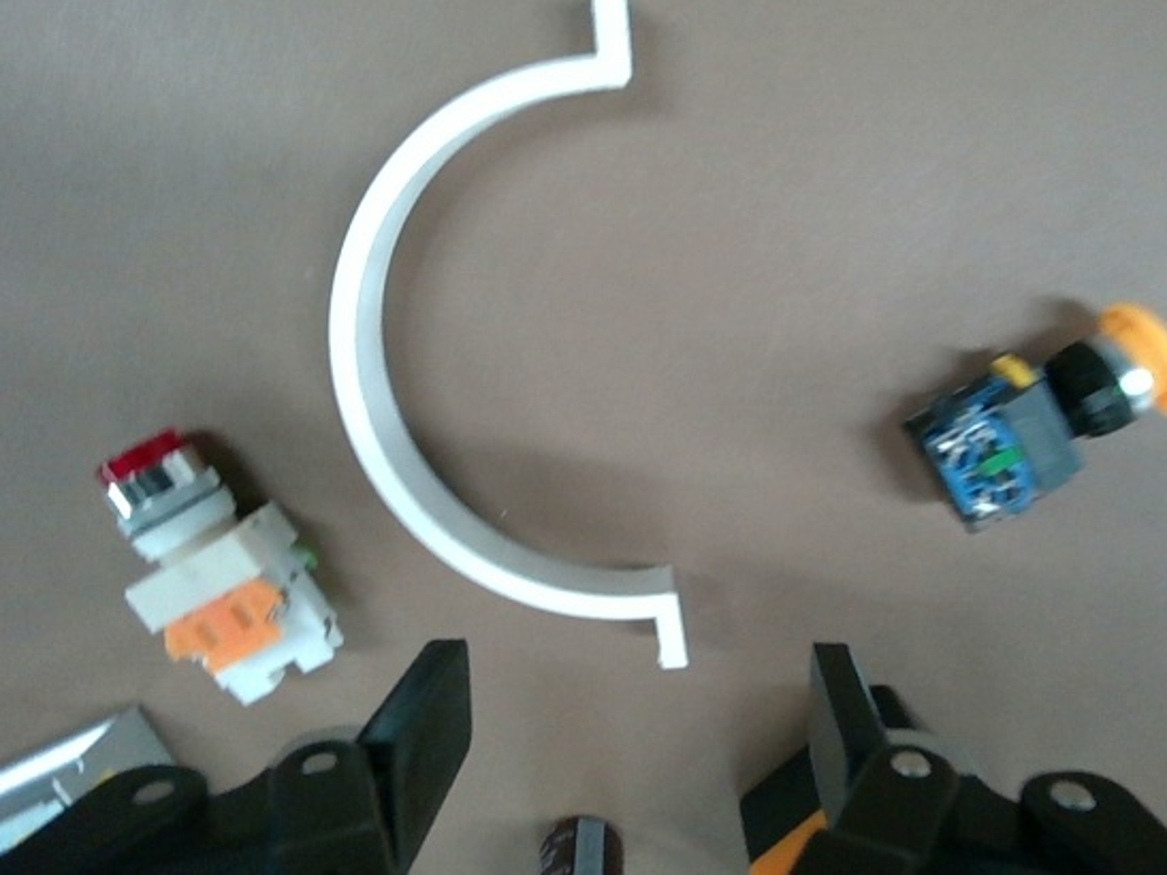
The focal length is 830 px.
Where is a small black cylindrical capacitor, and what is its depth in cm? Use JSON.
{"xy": [574, 861], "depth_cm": 26.8}
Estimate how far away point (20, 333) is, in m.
0.245
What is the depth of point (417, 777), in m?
0.127
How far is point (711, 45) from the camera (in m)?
0.243
